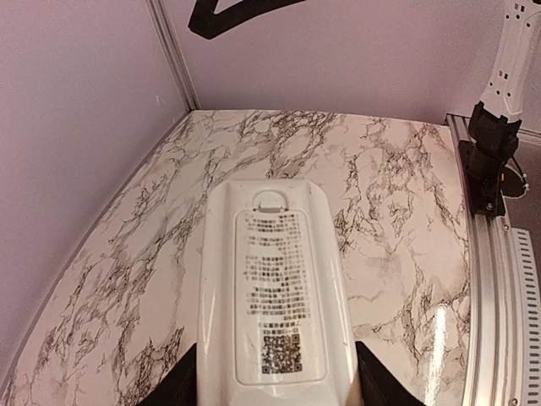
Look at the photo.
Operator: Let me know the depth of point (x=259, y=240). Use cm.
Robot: Somewhere near 9 cm.
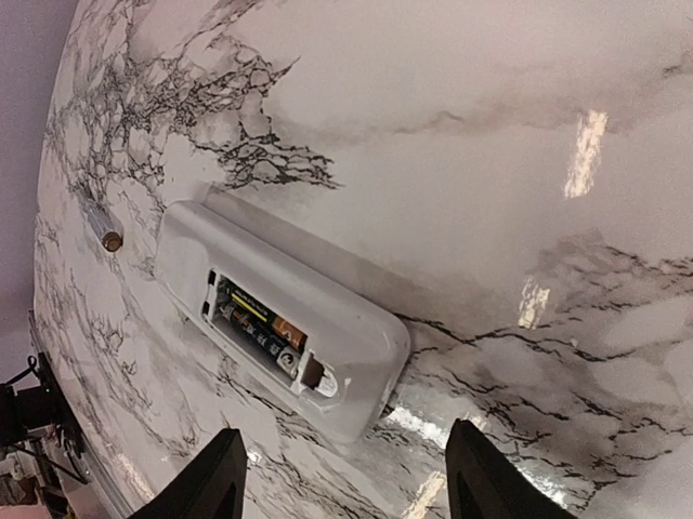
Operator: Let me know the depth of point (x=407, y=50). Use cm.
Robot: Somewhere near 11 cm.
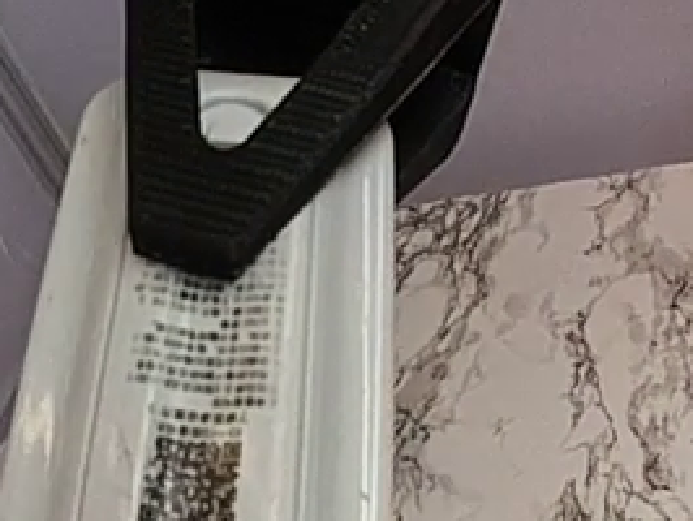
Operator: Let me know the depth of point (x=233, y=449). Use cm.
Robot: Somewhere near 10 cm.
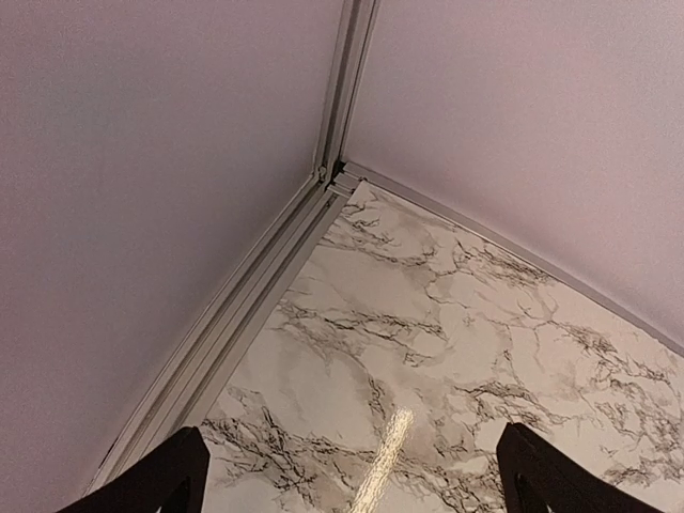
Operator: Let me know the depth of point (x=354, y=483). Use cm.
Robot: Somewhere near 28 cm.
